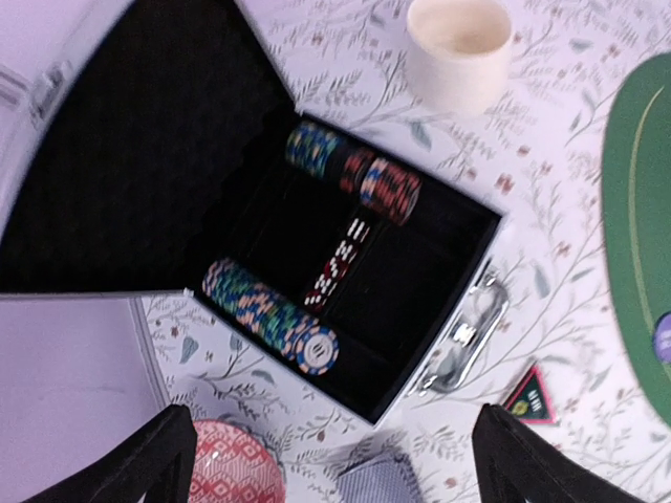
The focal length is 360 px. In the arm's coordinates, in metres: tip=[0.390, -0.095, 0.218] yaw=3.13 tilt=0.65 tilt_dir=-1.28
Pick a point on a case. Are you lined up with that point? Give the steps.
Case: at (159, 177)
Spot straight below the gripper: (387, 350)
Offset right in the picture ≈ -0.128 m
Offset up in the picture ≈ 0.113 m
Picture right, in the arm's axes = (cos(yaw), sin(yaw)) = (cos(3.13), sin(3.13)) = (-1.000, 0.012)
Picture up, in the arm's axes = (-sin(yaw), cos(yaw)) = (-0.012, -1.000)
Move = offset right × picture right + offset up × picture up = -0.128 × (-1.000, 0.012) + 0.113 × (-0.012, -1.000) = (0.127, -0.115) m
Target = tip + move = (0.390, -0.095) + (0.127, -0.115) = (0.517, -0.210) m
Distance to move = √(0.127² + (-0.115)²) = 0.171 m
Lined up (within 0.02 m)? 0.171 ≥ 0.02, so no
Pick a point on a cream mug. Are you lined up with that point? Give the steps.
Cream mug: at (457, 62)
Spot straight below the gripper: (387, 350)
Offset right in the picture ≈ 0.068 m
Offset up in the picture ≈ 0.213 m
Picture right, in the arm's axes = (cos(yaw), sin(yaw)) = (cos(3.13), sin(3.13)) = (-1.000, 0.012)
Picture up, in the arm's axes = (-sin(yaw), cos(yaw)) = (-0.012, -1.000)
Move = offset right × picture right + offset up × picture up = 0.068 × (-1.000, 0.012) + 0.213 × (-0.012, -1.000) = (-0.071, -0.212) m
Target = tip + move = (0.390, -0.095) + (-0.071, -0.212) = (0.319, -0.307) m
Distance to move = √((-0.071)² + (-0.212)²) = 0.224 m
Lined up (within 0.02 m)? 0.224 ≥ 0.02, so no
